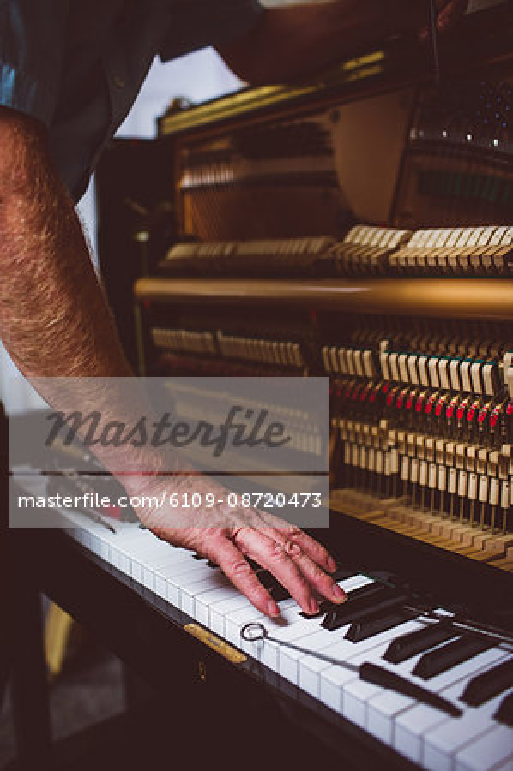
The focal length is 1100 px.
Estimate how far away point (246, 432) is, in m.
1.370
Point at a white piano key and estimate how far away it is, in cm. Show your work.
Location: (198, 590)
Edges: (181, 607), (222, 573)
Size in pixels = √((222 - 181)² + (607 - 573)²) = 53 px
Real size ≈ 5.0 cm
Depth = focal length · real size / size in pixels = 1100 · 5.0 / 53 = 103.8 cm
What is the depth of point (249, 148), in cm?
143.7
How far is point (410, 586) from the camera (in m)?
1.010
